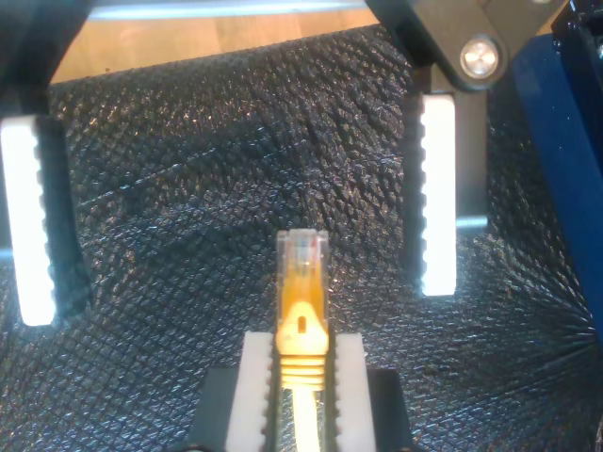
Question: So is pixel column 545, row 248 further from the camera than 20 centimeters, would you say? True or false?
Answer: true

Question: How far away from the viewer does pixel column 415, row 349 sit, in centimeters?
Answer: Roughly 46.0 centimeters from the viewpoint.

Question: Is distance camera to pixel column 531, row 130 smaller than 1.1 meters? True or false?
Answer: true

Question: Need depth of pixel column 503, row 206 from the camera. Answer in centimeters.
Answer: Close to 48.9 centimeters.

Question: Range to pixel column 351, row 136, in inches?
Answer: Maybe 19.2 inches.

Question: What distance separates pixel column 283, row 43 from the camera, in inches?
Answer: That's 19.8 inches.

